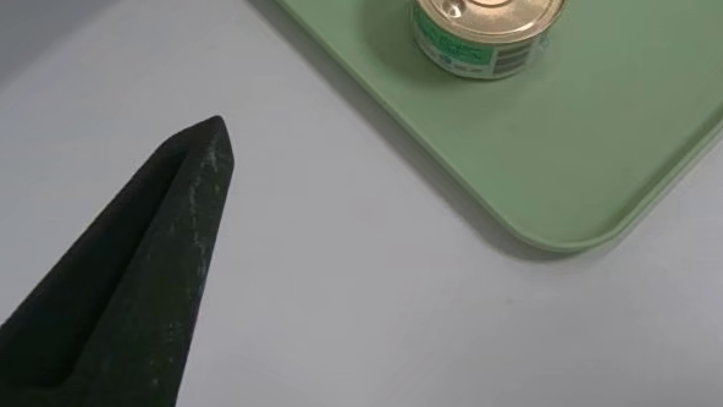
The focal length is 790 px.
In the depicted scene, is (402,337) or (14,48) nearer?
(402,337)

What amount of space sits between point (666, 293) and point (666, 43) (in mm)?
114

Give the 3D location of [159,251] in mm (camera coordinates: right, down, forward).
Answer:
(-24, 6, 98)

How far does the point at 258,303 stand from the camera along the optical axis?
31.2 cm

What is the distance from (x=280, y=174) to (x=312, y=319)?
61 millimetres

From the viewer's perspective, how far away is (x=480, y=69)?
32.5 centimetres

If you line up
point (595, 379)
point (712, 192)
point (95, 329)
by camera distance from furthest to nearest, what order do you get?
point (712, 192) > point (595, 379) > point (95, 329)

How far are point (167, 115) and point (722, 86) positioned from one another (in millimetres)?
240

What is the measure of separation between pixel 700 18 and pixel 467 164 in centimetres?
13.1

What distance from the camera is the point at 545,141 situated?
12.80 inches

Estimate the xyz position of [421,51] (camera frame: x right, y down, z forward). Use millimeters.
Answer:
(27, -66, 342)

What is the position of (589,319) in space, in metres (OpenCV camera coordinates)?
(0.090, 0.046, 0.303)

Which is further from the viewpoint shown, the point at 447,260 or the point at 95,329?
the point at 447,260

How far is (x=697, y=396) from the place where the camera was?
0.954 feet

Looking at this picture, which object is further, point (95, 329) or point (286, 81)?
point (286, 81)

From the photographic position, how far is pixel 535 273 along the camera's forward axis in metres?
0.310

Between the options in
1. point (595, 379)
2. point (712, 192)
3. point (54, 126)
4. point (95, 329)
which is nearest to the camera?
point (95, 329)

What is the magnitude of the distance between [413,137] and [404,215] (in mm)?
35

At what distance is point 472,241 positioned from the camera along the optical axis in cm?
31.6

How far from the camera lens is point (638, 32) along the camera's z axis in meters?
0.340

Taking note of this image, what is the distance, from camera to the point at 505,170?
1.056ft

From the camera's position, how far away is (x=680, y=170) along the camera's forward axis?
0.310 m
